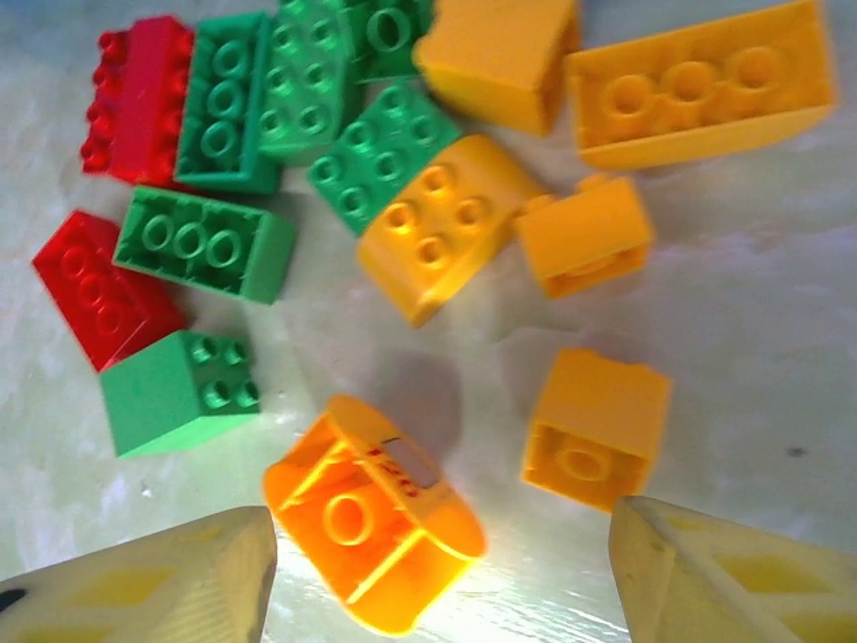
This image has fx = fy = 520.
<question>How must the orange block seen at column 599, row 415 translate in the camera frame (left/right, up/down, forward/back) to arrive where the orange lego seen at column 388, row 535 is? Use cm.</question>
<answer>5.5 to the left, 3.1 down and 0.1 forward</answer>
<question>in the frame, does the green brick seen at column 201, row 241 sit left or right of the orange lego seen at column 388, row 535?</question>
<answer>left</answer>
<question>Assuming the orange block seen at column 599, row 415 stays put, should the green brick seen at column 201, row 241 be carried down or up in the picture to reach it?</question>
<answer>down</answer>
